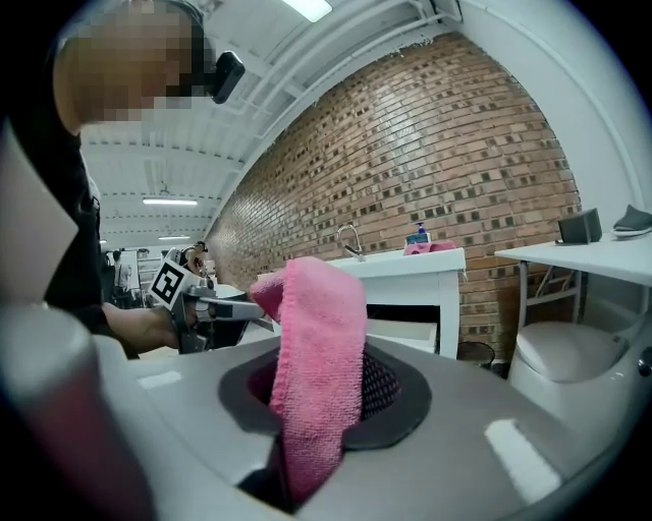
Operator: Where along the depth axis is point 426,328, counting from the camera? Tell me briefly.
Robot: Relative to the camera, point 426,328 sits at a depth of 40 cm.
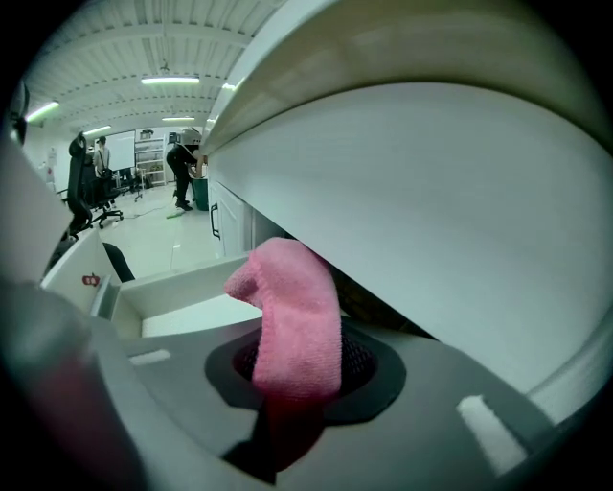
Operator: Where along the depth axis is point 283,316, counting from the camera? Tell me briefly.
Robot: Relative to the camera, point 283,316 sits at a depth of 7 cm.
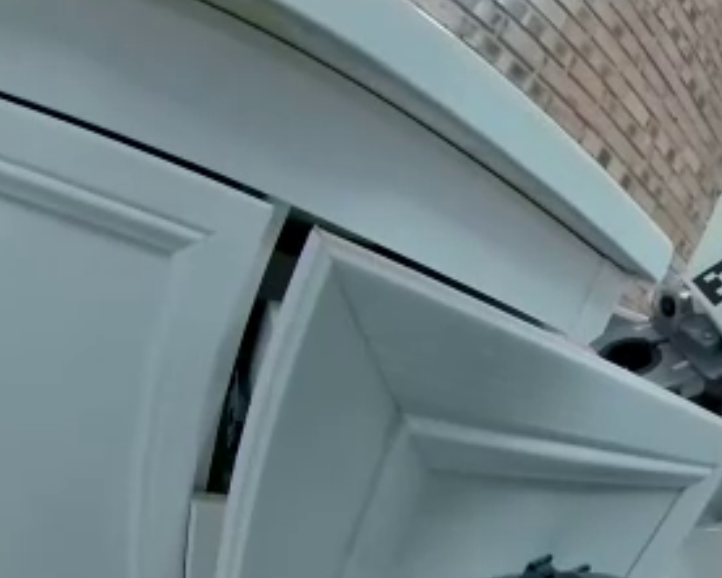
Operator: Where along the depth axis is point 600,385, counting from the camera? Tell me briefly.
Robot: Relative to the camera, point 600,385 sits at a depth of 11 cm.
